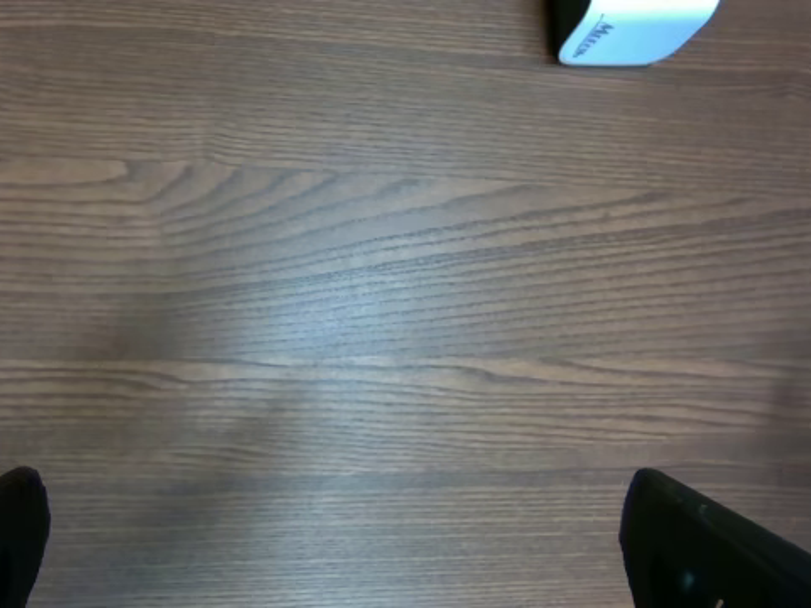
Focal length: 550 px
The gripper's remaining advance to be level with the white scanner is thirty-three centimetres.
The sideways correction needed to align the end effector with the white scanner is nineteen centimetres right.
